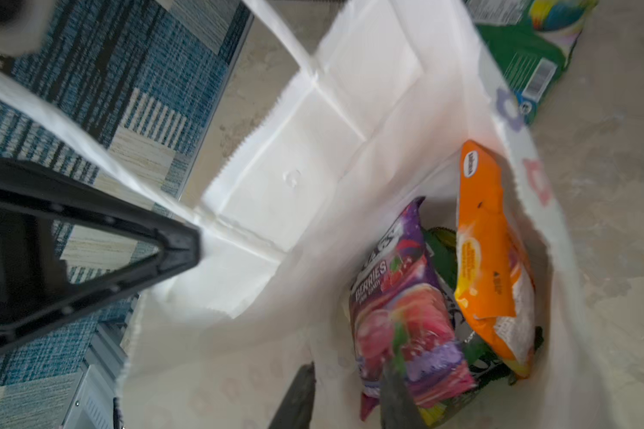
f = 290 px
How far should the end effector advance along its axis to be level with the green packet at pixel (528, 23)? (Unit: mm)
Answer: ~297 mm
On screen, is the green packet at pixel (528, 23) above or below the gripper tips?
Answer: above
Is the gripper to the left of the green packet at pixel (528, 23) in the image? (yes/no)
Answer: yes
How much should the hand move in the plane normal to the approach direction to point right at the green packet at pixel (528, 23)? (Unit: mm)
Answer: 195 mm to the right; 122 mm up
